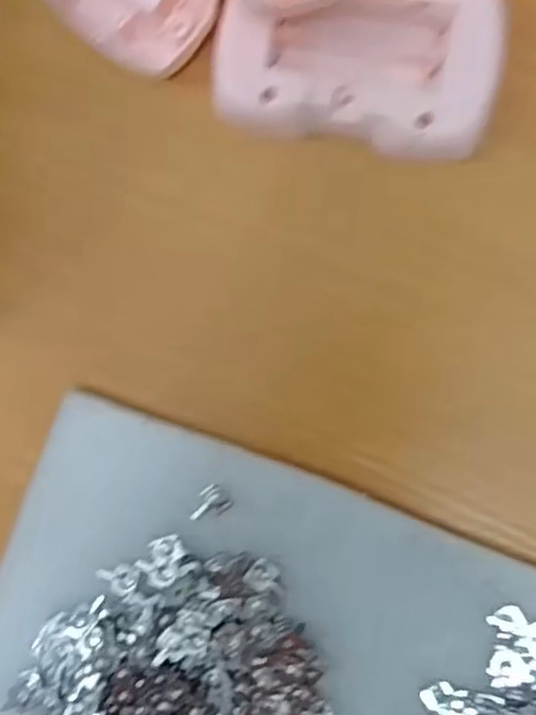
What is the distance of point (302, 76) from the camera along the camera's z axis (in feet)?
0.702

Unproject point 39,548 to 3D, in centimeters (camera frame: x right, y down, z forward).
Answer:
(-7.9, 6.6, 23.2)

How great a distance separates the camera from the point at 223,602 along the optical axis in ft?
0.744

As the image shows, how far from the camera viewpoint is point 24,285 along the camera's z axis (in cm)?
23.8

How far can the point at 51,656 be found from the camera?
0.232m

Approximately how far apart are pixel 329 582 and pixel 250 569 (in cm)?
2.6

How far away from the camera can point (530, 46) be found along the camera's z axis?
225 mm

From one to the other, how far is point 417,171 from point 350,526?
11.6 cm

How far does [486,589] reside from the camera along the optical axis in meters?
0.227

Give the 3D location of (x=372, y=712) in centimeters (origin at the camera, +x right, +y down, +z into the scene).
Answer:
(3.5, 12.0, 23.0)

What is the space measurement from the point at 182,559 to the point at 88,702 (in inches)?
2.38

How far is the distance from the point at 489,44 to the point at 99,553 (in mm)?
202

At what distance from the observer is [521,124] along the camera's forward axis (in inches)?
8.85

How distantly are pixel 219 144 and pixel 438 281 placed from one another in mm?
84

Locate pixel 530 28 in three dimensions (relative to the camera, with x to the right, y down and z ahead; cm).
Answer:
(8.1, -10.1, 22.4)

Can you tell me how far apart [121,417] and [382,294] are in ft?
0.315

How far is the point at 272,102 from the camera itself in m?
0.216

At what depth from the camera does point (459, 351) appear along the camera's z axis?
0.230 meters
